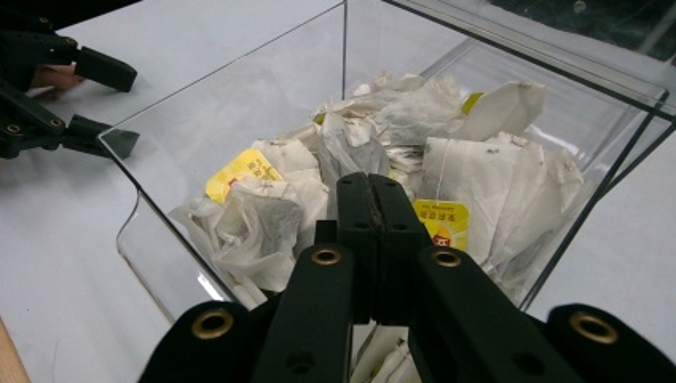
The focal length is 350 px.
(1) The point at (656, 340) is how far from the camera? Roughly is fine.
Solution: Around 177mm.
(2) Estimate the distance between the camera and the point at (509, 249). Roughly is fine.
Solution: That's 148mm.
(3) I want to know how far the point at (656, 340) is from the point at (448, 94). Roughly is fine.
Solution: Somewhere around 165mm.
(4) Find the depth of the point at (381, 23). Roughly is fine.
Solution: 182mm, roughly.
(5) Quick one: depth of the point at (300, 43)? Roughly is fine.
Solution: I'd say 177mm.
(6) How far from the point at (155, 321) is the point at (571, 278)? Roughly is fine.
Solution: 231mm
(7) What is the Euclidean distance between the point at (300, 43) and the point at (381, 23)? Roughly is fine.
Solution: They're about 44mm apart.
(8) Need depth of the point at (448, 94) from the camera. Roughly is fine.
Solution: Its depth is about 179mm.
